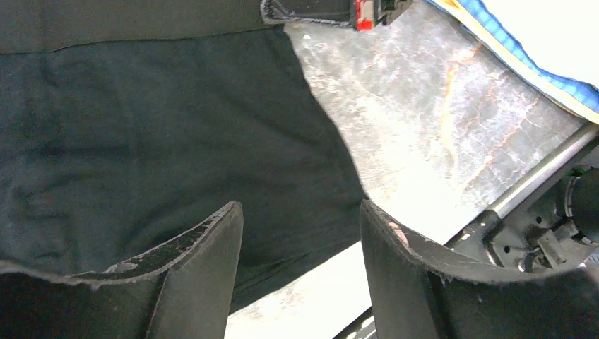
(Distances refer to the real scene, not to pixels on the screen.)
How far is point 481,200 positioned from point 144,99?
0.268 m

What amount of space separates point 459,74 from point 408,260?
0.228 metres

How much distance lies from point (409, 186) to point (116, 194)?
207mm

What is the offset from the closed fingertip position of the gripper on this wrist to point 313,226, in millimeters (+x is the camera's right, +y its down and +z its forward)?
(9, 22, 70)

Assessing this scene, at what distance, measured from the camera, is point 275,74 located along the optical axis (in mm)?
222

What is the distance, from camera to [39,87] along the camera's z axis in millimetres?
190

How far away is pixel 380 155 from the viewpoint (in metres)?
0.235

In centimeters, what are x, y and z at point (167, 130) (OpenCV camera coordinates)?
(-9.2, -2.7, 20.4)

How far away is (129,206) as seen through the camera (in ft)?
0.641

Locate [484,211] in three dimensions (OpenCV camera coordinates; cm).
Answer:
(14.9, 3.4, 25.1)

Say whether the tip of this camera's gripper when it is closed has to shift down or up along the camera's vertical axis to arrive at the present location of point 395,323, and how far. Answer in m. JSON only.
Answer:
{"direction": "down", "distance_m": 0.028}

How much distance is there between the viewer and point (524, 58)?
0.256m

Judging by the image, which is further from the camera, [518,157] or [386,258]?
[518,157]

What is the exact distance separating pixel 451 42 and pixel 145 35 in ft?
0.780

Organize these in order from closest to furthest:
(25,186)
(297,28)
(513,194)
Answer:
1. (25,186)
2. (297,28)
3. (513,194)

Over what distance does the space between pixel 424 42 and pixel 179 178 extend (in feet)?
0.718

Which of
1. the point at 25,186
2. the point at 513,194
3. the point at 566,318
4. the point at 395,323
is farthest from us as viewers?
the point at 513,194

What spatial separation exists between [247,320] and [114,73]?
18.7 cm

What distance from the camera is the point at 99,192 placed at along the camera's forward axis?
0.193 metres

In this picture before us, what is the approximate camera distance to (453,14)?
0.812 ft

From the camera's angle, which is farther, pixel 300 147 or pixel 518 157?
pixel 518 157

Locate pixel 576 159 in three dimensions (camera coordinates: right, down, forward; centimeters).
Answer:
(24.1, -0.9, 26.8)

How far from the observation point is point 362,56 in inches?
9.35

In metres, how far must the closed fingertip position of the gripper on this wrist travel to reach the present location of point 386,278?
0.059

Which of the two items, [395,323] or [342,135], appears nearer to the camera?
[395,323]

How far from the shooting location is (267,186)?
215mm

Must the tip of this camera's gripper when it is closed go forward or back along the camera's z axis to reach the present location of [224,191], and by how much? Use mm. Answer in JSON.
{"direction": "forward", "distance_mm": 59}
